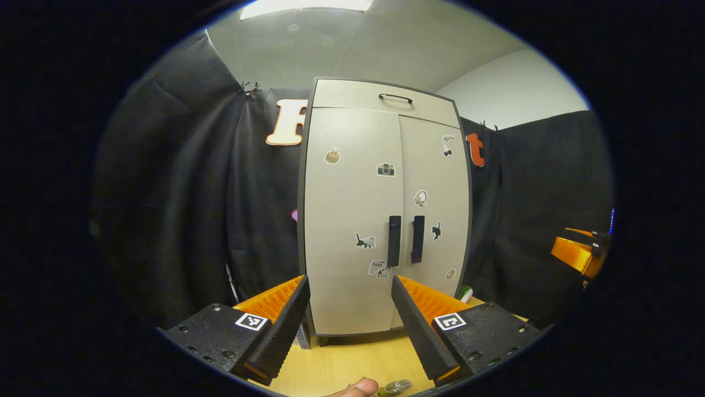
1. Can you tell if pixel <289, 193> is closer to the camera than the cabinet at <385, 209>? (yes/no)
No
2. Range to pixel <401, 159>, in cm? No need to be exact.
42 cm or so.
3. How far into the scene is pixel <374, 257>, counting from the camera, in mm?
I'd say 390 mm.
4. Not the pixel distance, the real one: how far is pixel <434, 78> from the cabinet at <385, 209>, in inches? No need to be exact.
The distance is about 93 in.
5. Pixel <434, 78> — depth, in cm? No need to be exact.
About 154 cm from the camera.
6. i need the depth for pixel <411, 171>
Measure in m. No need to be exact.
Close to 0.42 m.
